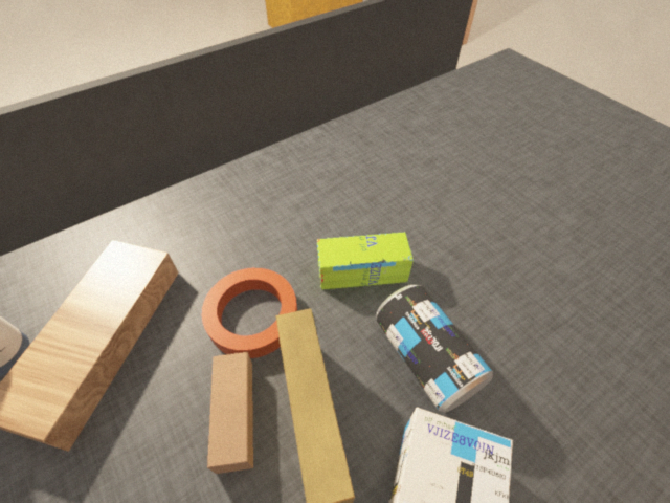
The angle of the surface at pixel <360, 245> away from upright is 90°.
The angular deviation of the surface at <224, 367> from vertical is 90°.
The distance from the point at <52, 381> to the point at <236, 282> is 205 mm.
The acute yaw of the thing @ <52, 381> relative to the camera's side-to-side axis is 75°.
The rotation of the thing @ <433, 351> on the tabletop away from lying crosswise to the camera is 61°.
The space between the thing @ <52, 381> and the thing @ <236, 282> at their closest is 64 mm.
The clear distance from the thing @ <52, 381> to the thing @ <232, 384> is 108 mm.
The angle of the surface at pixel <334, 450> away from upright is 90°.
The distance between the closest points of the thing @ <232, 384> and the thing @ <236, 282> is 7 mm.
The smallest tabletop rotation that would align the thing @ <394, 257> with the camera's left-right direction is 6°.
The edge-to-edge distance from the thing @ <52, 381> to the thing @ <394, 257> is 185 mm.
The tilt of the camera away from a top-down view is 38°.
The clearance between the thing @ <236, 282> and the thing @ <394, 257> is 36 mm.
